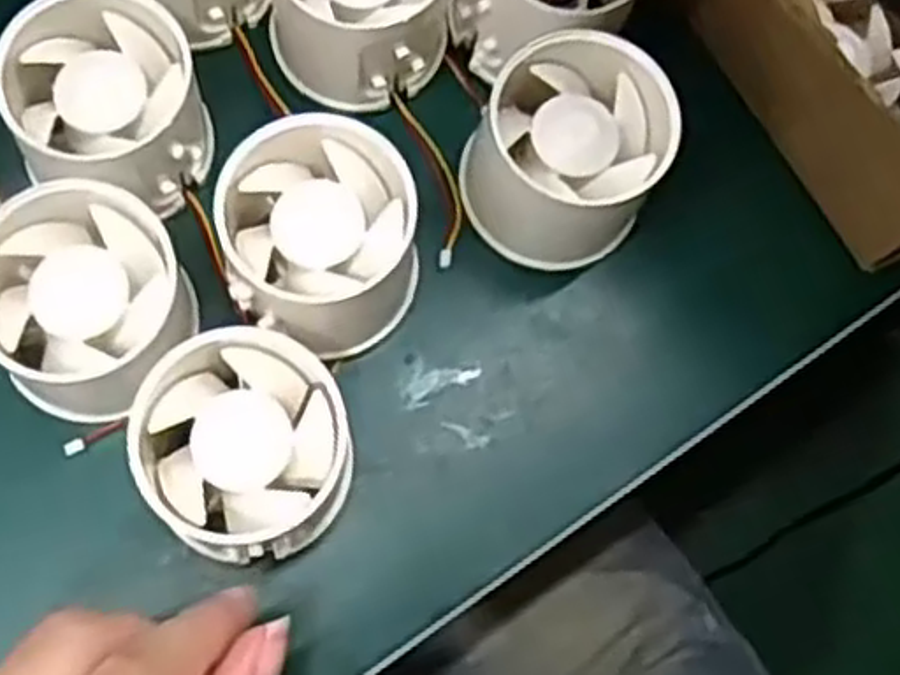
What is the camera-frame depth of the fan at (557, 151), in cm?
33.3
